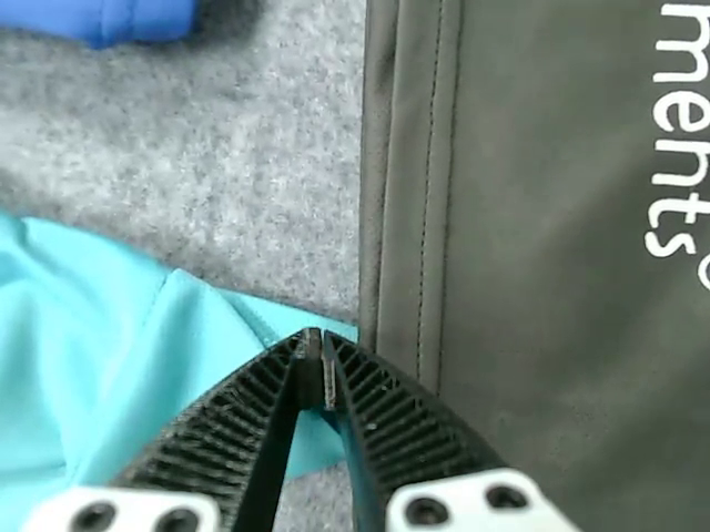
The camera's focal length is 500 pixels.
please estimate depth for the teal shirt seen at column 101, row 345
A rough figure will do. about 0.12 m
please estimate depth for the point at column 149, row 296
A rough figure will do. about 0.12 m
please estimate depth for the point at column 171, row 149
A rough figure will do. about 0.14 m
